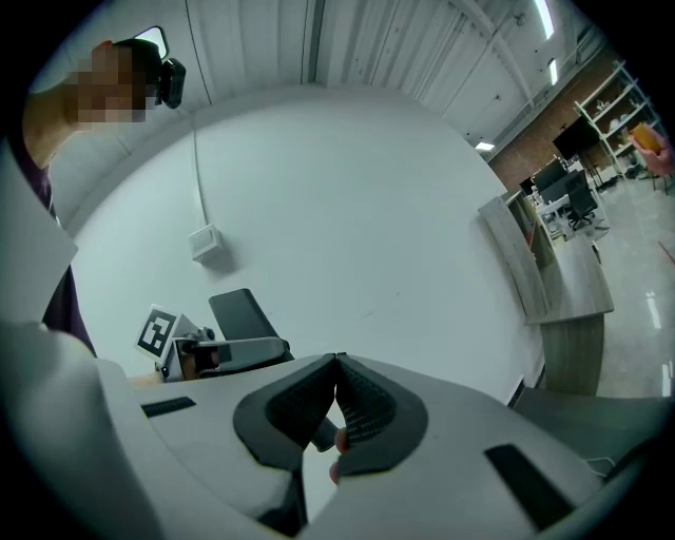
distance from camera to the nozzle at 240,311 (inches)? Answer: Around 8 inches.
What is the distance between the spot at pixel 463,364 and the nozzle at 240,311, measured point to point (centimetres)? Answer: Around 69 centimetres.
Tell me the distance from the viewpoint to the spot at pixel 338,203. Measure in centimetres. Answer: Around 52 centimetres.
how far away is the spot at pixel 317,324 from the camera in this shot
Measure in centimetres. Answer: Around 41 centimetres.
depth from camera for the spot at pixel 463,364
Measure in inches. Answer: Around 17 inches.
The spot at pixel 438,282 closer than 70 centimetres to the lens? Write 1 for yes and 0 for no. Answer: 1
